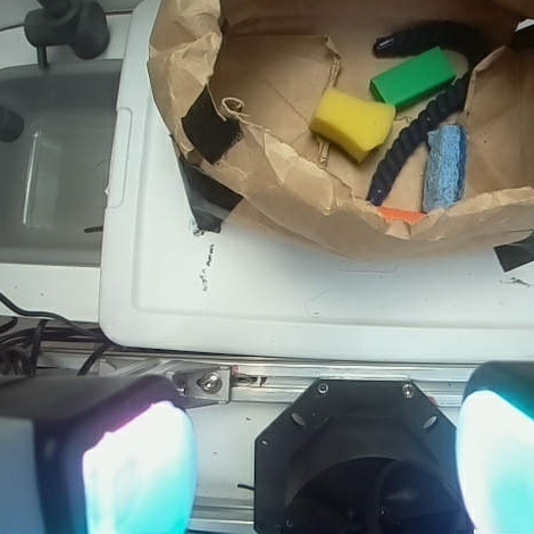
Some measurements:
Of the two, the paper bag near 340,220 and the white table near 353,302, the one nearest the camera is the paper bag.
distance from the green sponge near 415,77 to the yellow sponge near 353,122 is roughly 3 inches
